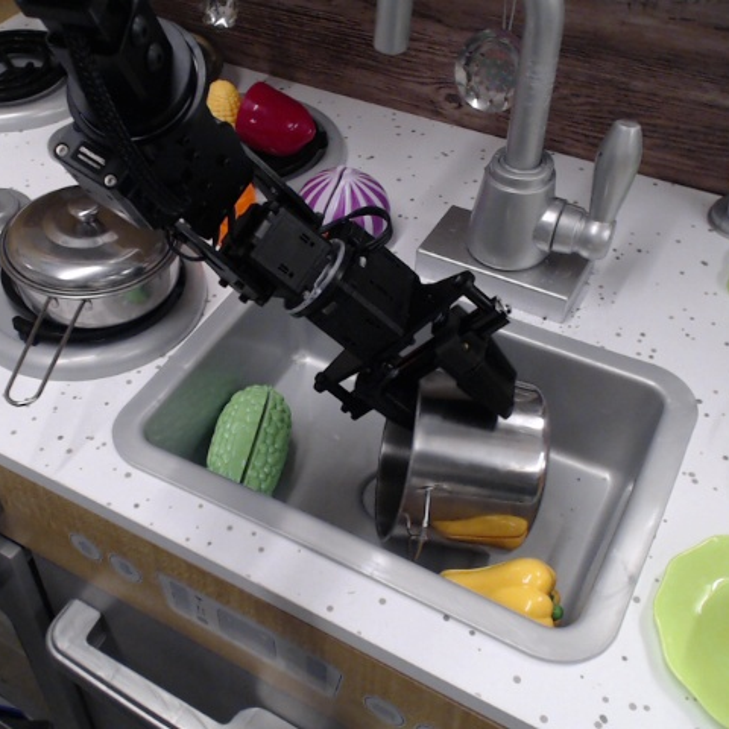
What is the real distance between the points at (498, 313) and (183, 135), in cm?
16.4
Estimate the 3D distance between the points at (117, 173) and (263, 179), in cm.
10.4
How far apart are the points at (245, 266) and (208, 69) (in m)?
0.11
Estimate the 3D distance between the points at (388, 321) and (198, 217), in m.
0.10
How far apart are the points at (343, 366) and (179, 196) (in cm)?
13.3
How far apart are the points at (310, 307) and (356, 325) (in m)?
0.03
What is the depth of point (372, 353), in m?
0.42
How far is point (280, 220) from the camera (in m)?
0.39
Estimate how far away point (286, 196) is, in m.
0.40
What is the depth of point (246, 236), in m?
0.40
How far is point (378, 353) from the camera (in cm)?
41.9
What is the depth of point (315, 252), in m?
0.40
